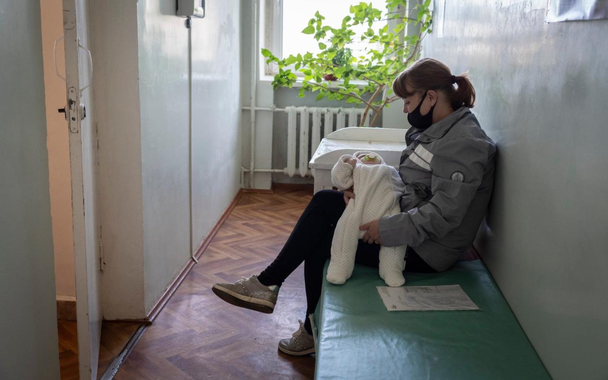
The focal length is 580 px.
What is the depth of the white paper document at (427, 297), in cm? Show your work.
Opposite edges: (381, 298), (470, 297)
Physical span ≈ 27.9 cm
Span in pixels = √((470 − 381)² + (298 − 297)²) = 89 px
Depth = focal length × physical span / span in pixels = 580 × 27.9 / 89 = 181.8 cm
